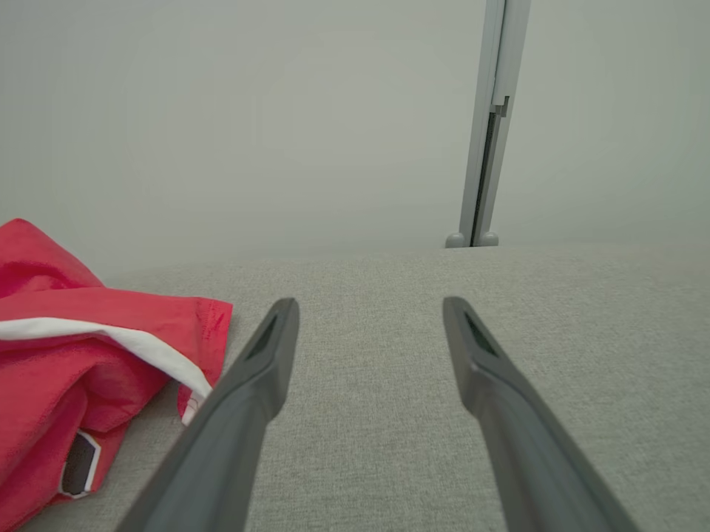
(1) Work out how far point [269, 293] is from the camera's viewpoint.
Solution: 362mm
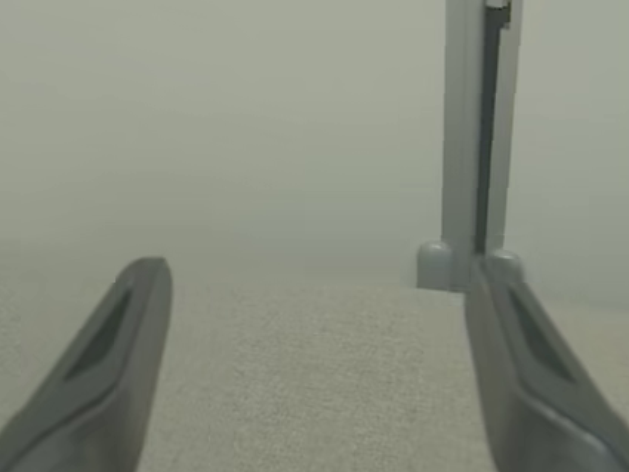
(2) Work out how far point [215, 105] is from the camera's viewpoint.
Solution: 809mm
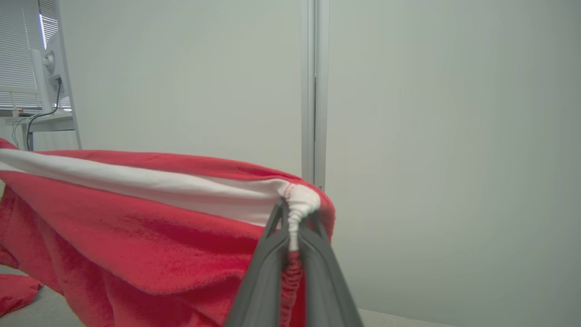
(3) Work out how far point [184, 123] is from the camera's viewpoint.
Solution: 757mm
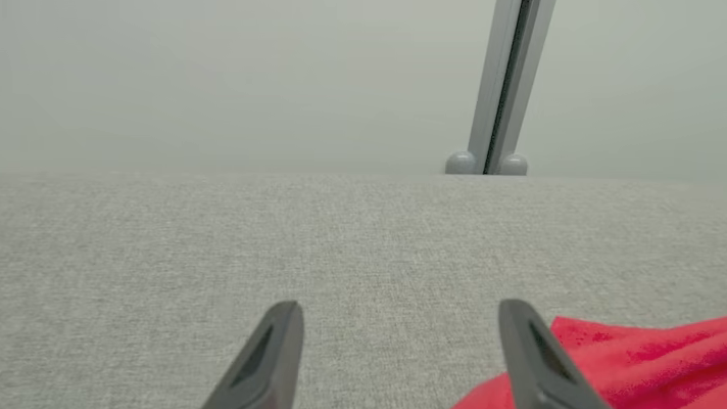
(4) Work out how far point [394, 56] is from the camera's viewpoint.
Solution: 617mm
